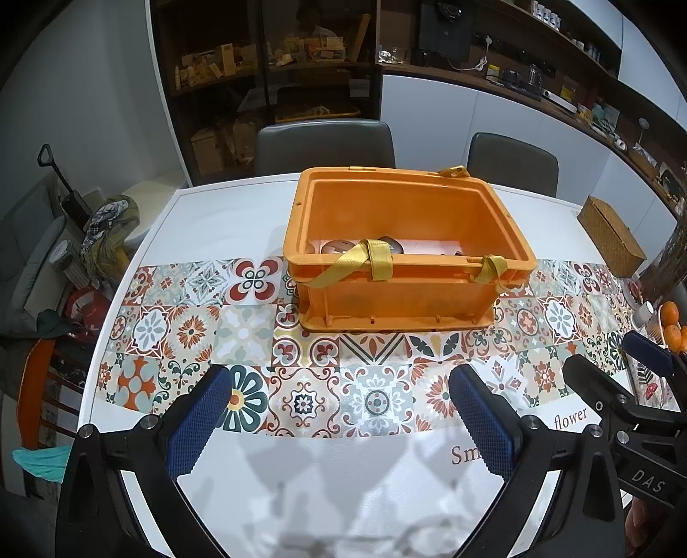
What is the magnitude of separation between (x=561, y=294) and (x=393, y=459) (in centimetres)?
45.7

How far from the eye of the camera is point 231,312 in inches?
15.15

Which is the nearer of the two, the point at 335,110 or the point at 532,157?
the point at 532,157

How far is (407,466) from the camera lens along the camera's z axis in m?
0.258

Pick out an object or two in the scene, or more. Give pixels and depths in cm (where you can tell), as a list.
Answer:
- woven wicker box (610, 236)
- orange plastic crate (408, 296): 31.2 cm

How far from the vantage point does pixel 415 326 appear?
1.157ft

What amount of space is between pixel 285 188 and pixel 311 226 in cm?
32.0

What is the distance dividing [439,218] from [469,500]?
427 mm

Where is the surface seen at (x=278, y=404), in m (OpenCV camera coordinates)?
(-0.078, 0.142, 0.306)

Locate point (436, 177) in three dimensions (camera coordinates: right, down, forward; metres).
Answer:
(0.145, -0.174, 0.354)

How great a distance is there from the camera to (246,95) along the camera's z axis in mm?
1299

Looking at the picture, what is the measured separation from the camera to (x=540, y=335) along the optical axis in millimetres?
352

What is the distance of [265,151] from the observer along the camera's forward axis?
608 mm

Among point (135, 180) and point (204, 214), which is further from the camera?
point (135, 180)

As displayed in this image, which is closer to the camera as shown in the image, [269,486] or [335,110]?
[269,486]

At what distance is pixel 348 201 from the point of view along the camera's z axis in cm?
39.1

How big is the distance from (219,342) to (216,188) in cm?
45.5

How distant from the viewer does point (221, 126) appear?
0.935 metres
